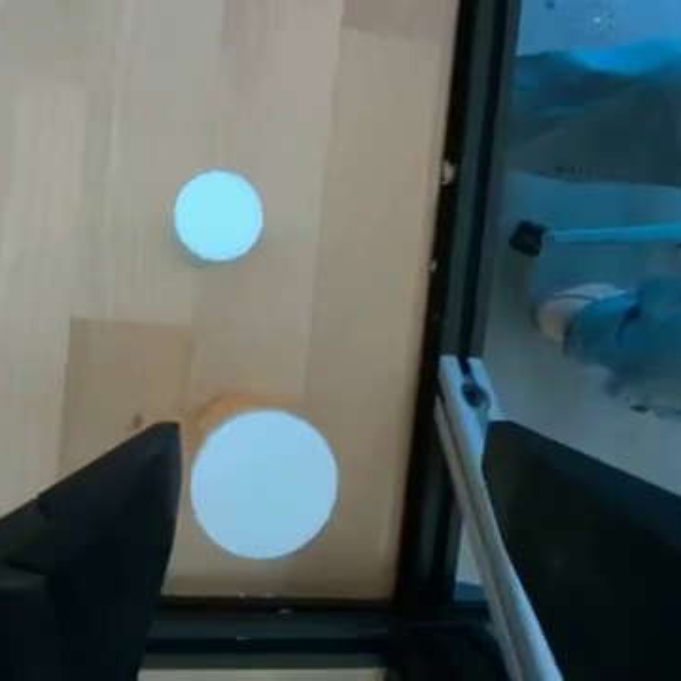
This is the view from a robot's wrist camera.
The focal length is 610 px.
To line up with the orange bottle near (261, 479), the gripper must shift left.
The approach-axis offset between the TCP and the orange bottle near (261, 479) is 0.06 m.
